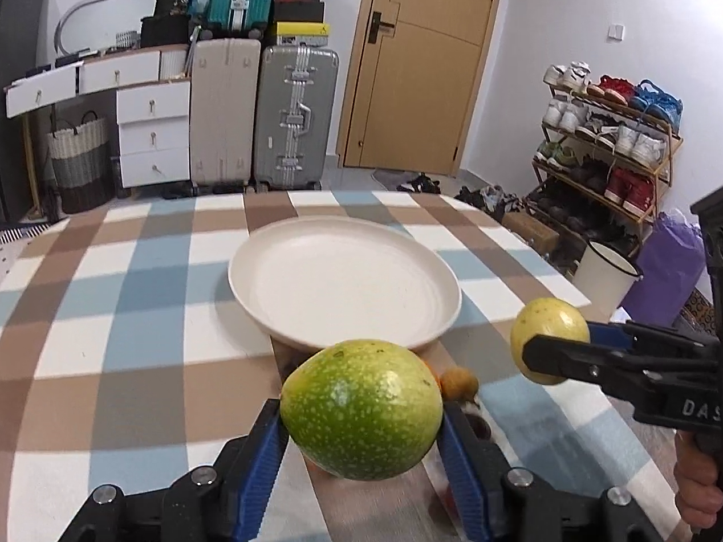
- If the green fruit seen at (360, 408) and the yellow-green fruit seen at (547, 316) traded places, would the green fruit seen at (360, 408) then be on the right or left of the yellow-green fruit seen at (547, 316) in the photo? Answer in JSON.
- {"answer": "right"}
- With y measured downward from the top of the image, whose center has the higher y number, the yellow-green fruit seen at (547, 316) or the green fruit seen at (360, 408)? Answer in JSON.
- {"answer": "the green fruit"}
- If a loop walks image rows from top to bottom, which of the green fruit seen at (360, 408) or the yellow-green fruit seen at (547, 316) does it hit last? Answer in JSON.
- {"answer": "the green fruit"}
- Wedging a spacer between the green fruit seen at (360, 408) and the yellow-green fruit seen at (547, 316), should it be placed just left or right of the green fruit seen at (360, 408) in the image? Answer in JSON.
- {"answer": "right"}
